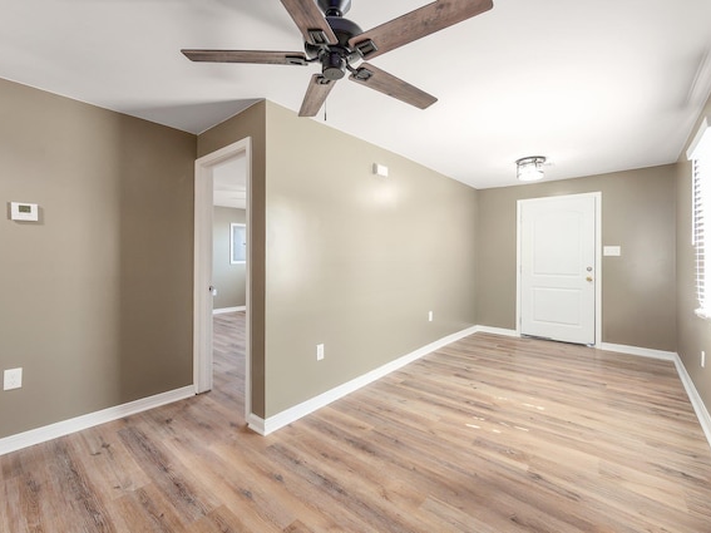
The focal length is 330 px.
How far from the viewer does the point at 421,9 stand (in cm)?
116

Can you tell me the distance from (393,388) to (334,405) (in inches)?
26.2

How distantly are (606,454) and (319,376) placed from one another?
2015 mm

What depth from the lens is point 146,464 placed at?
1975mm

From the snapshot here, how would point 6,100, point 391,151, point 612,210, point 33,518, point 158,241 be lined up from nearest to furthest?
point 33,518
point 6,100
point 158,241
point 391,151
point 612,210

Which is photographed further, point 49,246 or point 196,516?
point 49,246

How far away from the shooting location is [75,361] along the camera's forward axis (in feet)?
7.70

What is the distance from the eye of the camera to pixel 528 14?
1596 mm

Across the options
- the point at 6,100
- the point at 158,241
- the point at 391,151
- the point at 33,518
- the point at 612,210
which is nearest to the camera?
the point at 33,518

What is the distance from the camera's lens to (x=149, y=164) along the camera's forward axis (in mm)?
2722

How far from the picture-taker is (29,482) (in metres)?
1.80

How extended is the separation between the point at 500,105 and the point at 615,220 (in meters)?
3.11

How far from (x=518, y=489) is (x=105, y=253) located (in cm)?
316

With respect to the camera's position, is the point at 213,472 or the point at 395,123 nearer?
the point at 213,472

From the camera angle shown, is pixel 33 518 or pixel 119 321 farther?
pixel 119 321

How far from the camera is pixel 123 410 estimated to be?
101 inches

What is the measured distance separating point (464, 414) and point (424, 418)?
0.34 meters

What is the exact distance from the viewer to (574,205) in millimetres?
4809

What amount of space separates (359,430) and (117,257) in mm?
2284

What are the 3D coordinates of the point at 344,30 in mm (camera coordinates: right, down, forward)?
(-50, -966, 1364)

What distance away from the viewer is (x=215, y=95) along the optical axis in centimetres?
232

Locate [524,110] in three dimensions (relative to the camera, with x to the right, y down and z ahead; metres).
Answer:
(1.31, -1.21, 2.64)

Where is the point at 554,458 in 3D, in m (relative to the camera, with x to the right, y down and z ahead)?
(1.24, 1.20, 2.11)
